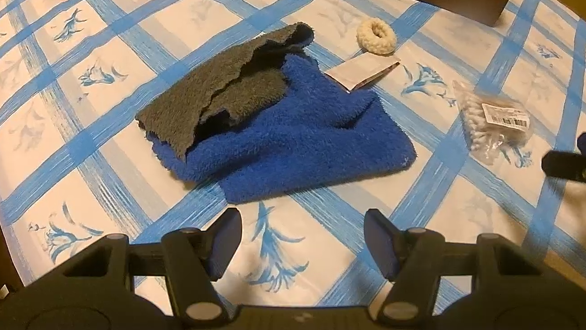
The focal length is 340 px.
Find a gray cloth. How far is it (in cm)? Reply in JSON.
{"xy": [241, 81], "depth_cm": 23.3}
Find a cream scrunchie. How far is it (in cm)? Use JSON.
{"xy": [374, 34], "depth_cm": 34.6}
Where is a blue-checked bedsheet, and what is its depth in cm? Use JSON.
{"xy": [86, 22], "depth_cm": 33.1}
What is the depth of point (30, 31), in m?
0.321
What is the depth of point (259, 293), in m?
0.204
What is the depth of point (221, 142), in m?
0.226
